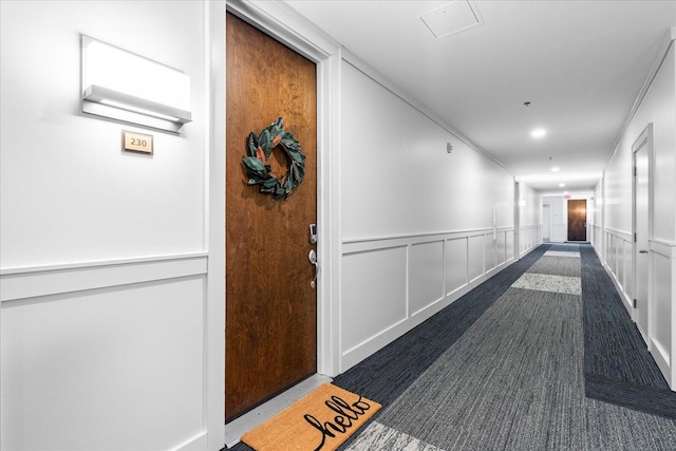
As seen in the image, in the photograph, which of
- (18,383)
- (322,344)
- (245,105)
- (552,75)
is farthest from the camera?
(552,75)

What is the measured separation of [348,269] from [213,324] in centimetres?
114

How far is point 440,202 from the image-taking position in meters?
4.09

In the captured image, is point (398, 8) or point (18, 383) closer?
point (18, 383)

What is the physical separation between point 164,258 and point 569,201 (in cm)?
1971

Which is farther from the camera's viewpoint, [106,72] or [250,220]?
[250,220]

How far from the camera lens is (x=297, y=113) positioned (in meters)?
2.20

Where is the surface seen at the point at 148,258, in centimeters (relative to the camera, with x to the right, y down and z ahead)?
(-77, 13, 133)

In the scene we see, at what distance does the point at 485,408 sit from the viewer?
1942 mm

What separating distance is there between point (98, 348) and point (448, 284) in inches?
152

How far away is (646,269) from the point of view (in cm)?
288

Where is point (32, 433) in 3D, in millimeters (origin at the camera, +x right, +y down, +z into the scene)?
(-1008, 686, 1074)

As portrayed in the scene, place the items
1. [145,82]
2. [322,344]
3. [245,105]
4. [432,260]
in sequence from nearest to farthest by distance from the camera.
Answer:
[145,82]
[245,105]
[322,344]
[432,260]

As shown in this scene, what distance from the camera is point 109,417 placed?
4.09 ft

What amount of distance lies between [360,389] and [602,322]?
3.08 meters

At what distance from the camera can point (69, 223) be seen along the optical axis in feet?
3.75

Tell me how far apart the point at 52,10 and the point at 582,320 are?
4803 mm

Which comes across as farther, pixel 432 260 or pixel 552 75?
pixel 432 260

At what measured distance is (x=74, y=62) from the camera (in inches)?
45.1

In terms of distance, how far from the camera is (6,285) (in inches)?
39.6

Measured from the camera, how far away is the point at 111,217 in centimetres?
124

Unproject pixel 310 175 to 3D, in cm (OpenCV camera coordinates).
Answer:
(-20, -35, 230)

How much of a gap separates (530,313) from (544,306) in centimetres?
43
